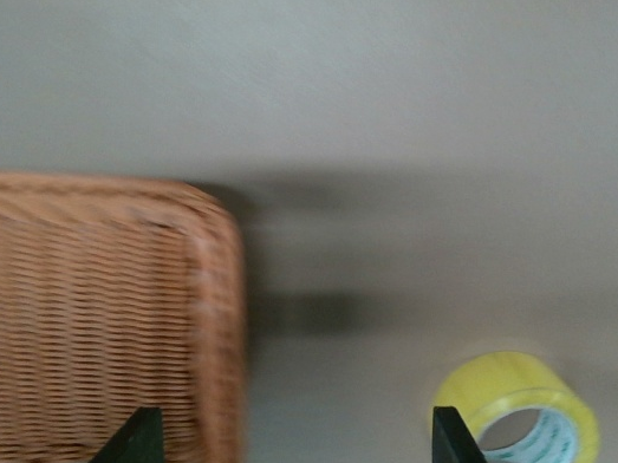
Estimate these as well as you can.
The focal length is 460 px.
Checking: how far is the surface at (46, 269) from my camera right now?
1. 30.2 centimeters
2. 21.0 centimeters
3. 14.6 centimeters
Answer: 1
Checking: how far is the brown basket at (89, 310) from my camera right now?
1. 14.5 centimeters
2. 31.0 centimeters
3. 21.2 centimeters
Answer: 2
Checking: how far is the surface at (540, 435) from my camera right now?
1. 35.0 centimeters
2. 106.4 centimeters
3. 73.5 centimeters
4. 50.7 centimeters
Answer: 1
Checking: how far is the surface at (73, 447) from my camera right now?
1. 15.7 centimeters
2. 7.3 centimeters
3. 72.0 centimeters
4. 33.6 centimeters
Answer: 4
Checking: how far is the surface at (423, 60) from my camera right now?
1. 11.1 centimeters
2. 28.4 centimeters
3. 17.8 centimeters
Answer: 2
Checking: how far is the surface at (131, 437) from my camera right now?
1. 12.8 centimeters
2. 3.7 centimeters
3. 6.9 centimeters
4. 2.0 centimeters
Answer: 1
